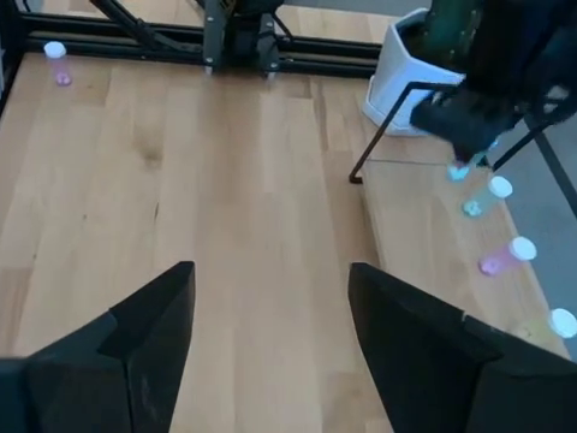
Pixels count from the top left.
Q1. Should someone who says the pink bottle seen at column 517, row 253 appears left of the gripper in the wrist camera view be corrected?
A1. yes

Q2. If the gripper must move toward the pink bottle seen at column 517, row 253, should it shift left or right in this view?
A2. right

